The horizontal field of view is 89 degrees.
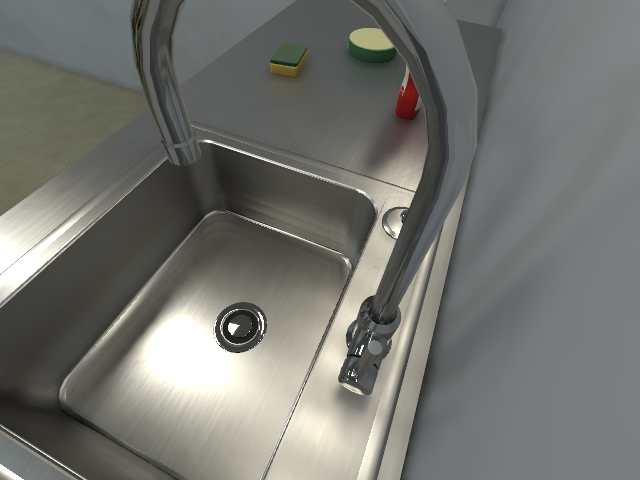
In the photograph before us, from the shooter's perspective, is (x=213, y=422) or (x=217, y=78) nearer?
(x=213, y=422)

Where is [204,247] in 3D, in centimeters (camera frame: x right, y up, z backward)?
(-23.4, -1.5, -66.1)

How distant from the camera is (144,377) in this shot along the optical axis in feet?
1.677

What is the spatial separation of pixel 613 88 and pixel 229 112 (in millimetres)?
605

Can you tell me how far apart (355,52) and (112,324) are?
2.574ft

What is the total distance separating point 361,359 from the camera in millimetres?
251

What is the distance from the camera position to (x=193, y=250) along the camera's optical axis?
65.6cm

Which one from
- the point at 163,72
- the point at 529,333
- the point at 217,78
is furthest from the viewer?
the point at 217,78

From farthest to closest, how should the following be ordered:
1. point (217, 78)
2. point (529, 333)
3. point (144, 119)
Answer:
point (217, 78)
point (144, 119)
point (529, 333)

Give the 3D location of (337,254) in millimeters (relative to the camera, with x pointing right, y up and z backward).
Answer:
(36, -30, -665)

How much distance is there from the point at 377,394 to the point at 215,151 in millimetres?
490

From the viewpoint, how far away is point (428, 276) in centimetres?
44.1

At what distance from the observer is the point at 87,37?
2129mm

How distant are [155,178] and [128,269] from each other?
16.3 cm

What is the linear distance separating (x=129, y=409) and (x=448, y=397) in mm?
461

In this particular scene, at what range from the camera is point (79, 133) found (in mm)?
2011

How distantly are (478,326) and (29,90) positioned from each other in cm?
313.5

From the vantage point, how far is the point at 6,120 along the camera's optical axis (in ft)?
6.745

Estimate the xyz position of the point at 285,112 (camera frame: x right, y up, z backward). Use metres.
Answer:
(-0.070, 0.258, -0.660)

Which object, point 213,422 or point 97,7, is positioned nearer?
point 213,422

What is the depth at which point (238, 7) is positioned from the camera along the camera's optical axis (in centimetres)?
158.5

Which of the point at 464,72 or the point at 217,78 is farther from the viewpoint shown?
the point at 217,78

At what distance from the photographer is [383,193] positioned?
532 mm
